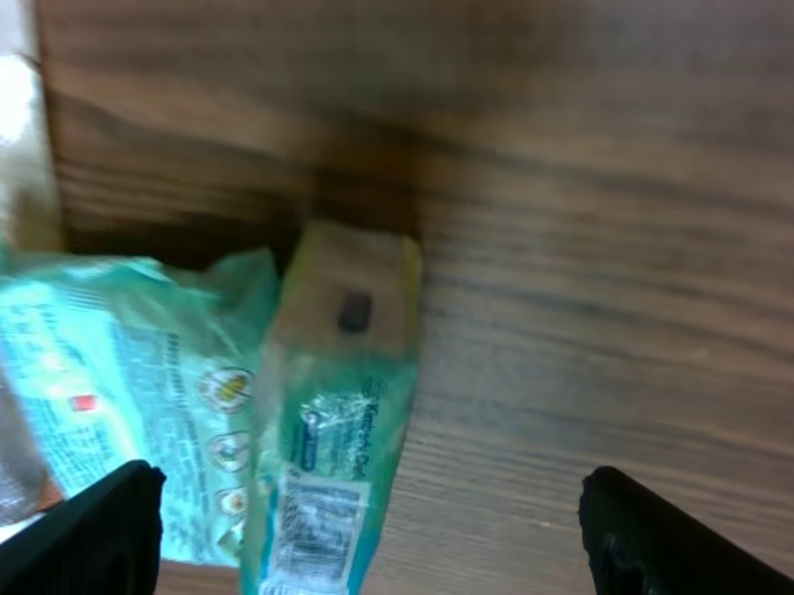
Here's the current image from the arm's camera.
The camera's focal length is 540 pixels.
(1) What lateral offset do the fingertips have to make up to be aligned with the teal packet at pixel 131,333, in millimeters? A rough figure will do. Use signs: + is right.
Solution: -54
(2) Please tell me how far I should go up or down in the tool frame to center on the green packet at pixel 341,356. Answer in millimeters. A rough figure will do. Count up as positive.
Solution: +28
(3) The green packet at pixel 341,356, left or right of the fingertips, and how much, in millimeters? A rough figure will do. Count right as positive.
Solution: -7
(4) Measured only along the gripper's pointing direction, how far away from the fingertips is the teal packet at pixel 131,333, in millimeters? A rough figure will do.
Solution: 29
